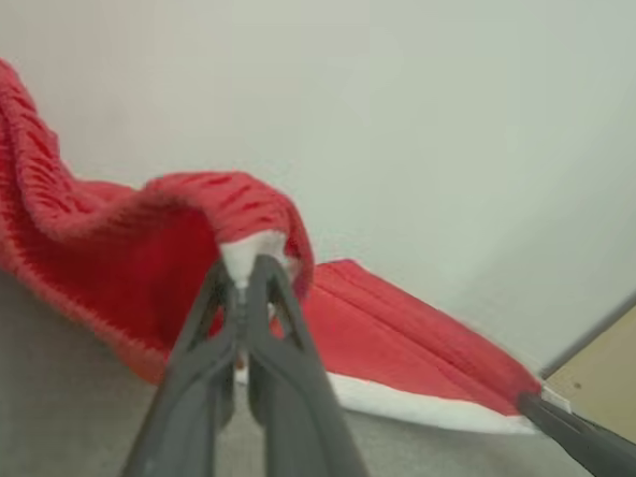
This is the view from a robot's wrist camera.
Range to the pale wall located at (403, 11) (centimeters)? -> 40.0 centimeters
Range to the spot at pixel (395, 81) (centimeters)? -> 44.1 centimeters
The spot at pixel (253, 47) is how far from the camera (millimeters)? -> 354 millimeters
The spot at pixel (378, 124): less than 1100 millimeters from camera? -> Yes
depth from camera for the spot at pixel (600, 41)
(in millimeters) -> 541 millimeters
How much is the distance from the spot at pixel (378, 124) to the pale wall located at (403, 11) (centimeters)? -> 9.5 centimeters
